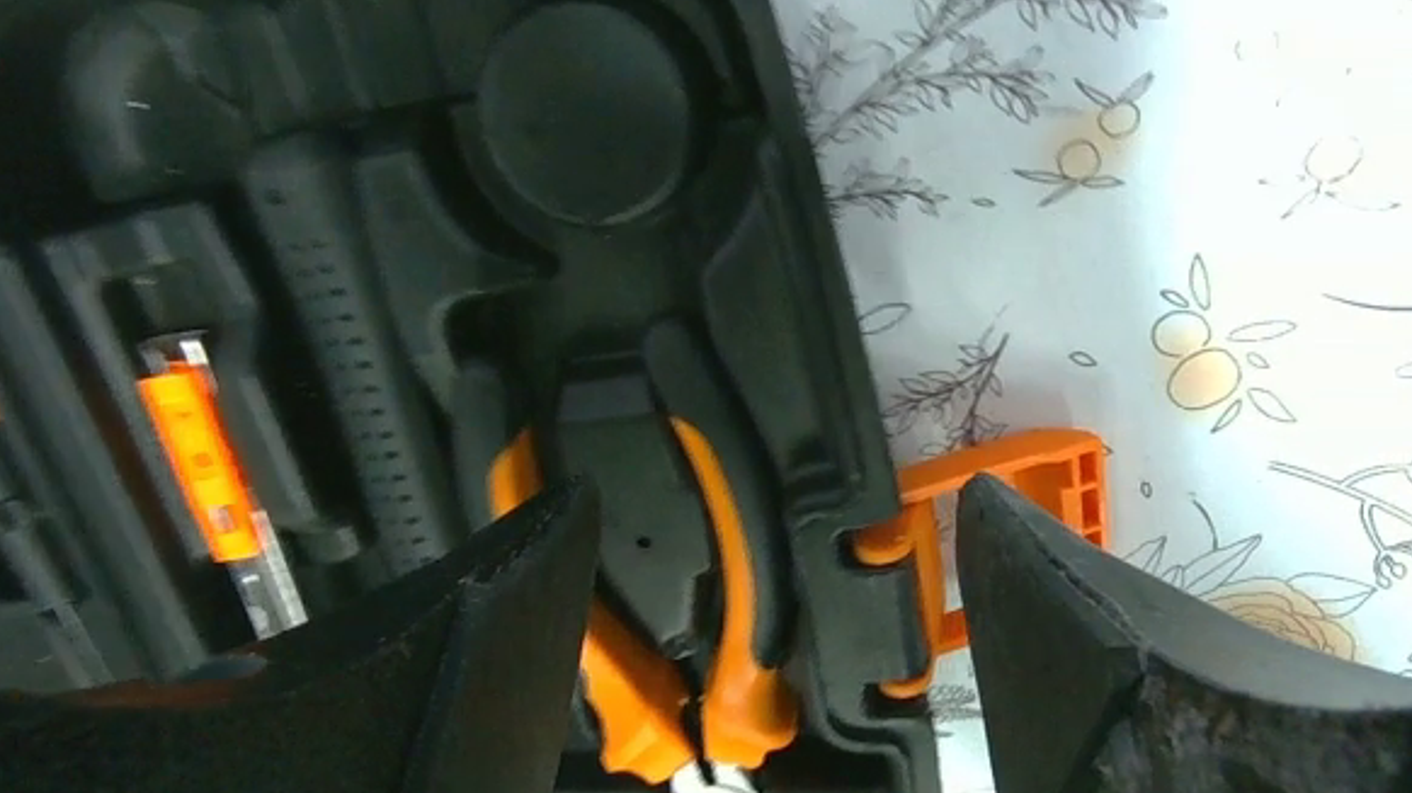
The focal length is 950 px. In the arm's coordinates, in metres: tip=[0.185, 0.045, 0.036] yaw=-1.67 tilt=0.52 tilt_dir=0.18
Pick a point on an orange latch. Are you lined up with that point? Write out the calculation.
Orange latch: pixel (1054, 466)
Spot straight below the gripper: (783, 476)
Offset right in the picture ≈ 0.046 m
Offset up in the picture ≈ -0.005 m
Picture right, in the arm's axes = (cos(yaw), sin(yaw)) = (cos(-1.67), sin(-1.67)) = (-0.099, -0.995)
Picture up, in the arm's axes = (-sin(yaw), cos(yaw)) = (0.995, -0.099)
Move = offset right * picture right + offset up * picture up = 0.046 * (-0.099, -0.995) + (-0.005) * (0.995, -0.099) = (-0.010, -0.045) m
Target = tip + move = (0.185, 0.045) + (-0.010, -0.045) = (0.175, 0.000) m
Distance to move = sqrt((-0.010)^2 + (-0.045)^2) = 0.046 m
Lined up (within 0.02 m)? 0.046 >= 0.02, so no
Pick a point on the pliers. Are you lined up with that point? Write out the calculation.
Pliers: pixel (634, 685)
Spot straight below the gripper: (783, 476)
Offset right in the picture ≈ -0.029 m
Offset up in the picture ≈ -0.048 m
Picture right, in the arm's axes = (cos(yaw), sin(yaw)) = (cos(-1.67), sin(-1.67)) = (-0.099, -0.995)
Picture up, in the arm's axes = (-sin(yaw), cos(yaw)) = (0.995, -0.099)
Move = offset right * picture right + offset up * picture up = -0.029 * (-0.099, -0.995) + (-0.048) * (0.995, -0.099) = (-0.045, 0.034) m
Target = tip + move = (0.185, 0.045) + (-0.045, 0.034) = (0.140, 0.079) m
Distance to move = sqrt((-0.045)^2 + 0.034^2) = 0.056 m
Lined up (within 0.02 m)? 0.056 >= 0.02, so no
